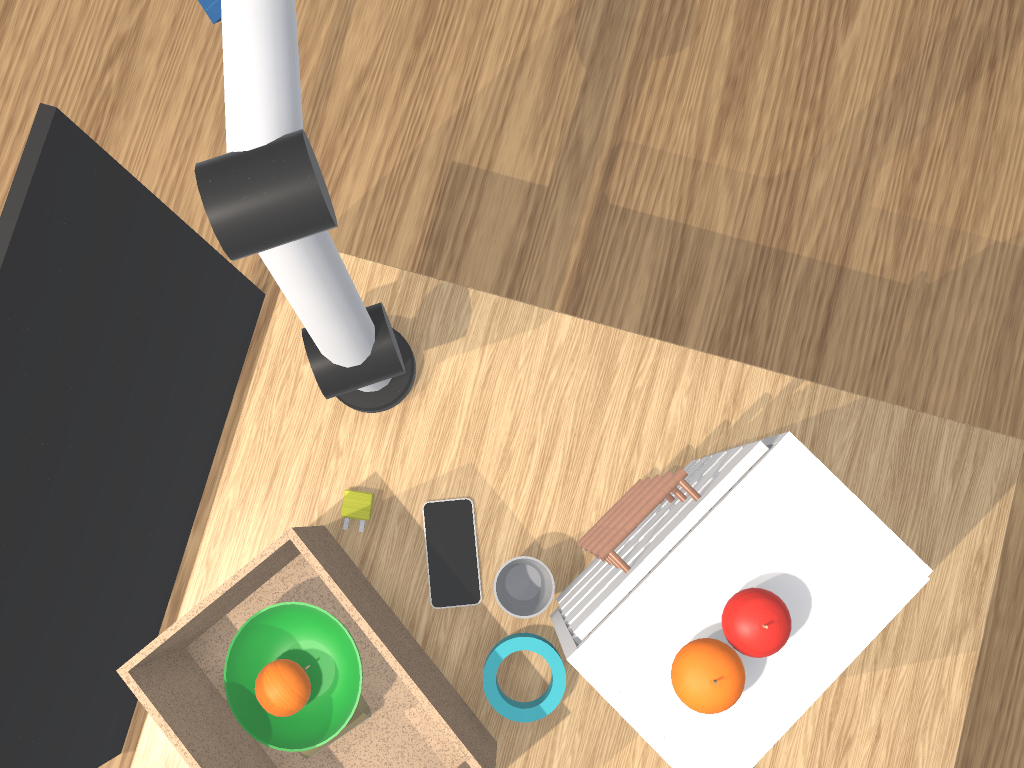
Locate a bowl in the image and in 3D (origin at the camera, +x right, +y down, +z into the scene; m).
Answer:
[305, 647], at (-0.274, 0.349, 1.381)

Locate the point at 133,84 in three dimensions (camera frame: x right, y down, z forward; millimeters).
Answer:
(-827, -654, 2274)

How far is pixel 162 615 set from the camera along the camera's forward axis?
2120mm

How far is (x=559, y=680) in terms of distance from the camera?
1382 millimetres

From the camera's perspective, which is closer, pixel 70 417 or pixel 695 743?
pixel 695 743

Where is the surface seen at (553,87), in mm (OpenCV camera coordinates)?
(91, -648, 2274)

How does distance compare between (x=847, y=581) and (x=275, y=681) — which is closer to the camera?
(x=847, y=581)

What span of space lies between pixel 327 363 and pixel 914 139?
1567 mm

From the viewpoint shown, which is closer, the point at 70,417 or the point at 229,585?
the point at 229,585

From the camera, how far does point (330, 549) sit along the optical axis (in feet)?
4.47

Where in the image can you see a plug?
(357, 507)

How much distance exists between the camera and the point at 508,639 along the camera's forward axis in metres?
1.40

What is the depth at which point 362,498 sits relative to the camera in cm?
144.3

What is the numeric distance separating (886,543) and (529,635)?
1.815ft

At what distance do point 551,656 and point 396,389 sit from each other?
1.372 feet

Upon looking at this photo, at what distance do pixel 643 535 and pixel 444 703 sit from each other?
13.08 inches

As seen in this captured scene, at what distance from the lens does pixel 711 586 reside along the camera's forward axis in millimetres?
1010

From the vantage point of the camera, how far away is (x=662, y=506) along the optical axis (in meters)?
1.29

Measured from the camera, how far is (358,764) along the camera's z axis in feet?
4.63
